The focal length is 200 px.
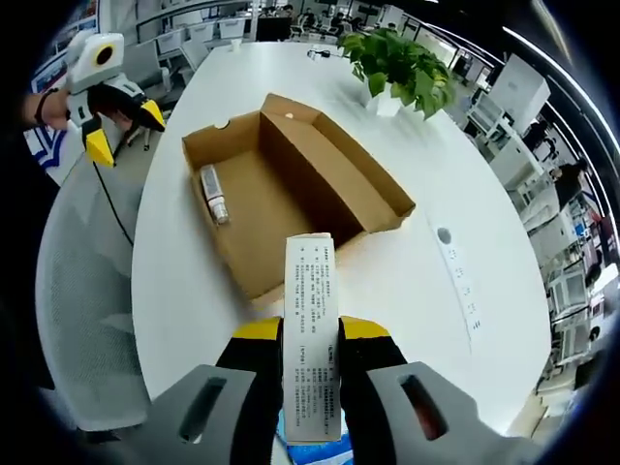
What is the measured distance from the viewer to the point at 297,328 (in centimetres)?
9.1

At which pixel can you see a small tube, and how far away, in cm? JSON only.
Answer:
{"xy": [211, 194], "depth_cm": 29.4}

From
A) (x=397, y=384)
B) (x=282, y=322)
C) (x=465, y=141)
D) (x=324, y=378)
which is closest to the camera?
(x=397, y=384)

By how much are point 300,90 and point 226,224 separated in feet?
1.756

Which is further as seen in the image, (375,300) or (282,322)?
(375,300)

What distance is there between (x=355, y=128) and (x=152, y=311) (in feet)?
1.957

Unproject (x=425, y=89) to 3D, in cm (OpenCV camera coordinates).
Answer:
(29.3, -35.6, 37.1)

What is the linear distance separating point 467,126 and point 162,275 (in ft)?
12.393

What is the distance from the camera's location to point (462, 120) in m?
2.374

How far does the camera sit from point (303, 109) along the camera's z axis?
38.7 centimetres

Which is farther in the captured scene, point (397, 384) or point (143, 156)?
point (143, 156)

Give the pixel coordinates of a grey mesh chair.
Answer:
[77, 310]

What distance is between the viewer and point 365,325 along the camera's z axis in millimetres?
91

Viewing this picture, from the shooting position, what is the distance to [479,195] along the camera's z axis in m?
0.472

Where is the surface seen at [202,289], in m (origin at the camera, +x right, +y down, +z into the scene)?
(-0.155, 0.087, 0.255)

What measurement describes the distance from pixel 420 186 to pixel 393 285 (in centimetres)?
25.9

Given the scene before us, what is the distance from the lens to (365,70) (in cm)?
43.3

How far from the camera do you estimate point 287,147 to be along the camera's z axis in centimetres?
30.6

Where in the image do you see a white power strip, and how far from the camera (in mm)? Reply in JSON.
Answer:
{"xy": [455, 281], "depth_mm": 321}

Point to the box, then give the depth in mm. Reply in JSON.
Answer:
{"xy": [257, 223], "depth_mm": 313}

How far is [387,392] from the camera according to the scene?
0.150 feet
